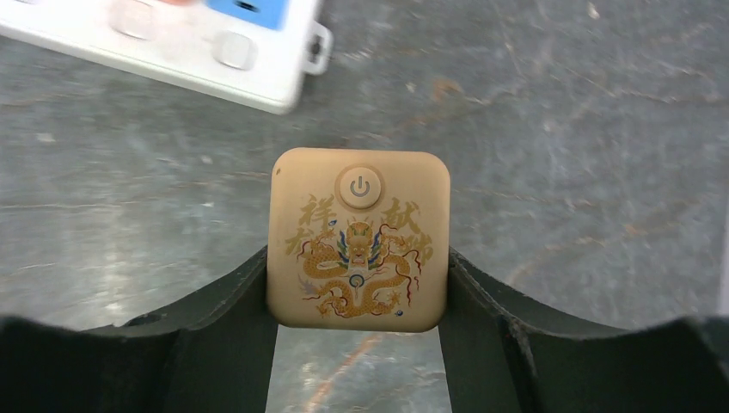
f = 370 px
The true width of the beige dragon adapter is 2.2 inches.
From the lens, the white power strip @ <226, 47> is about 6.6 inches away.
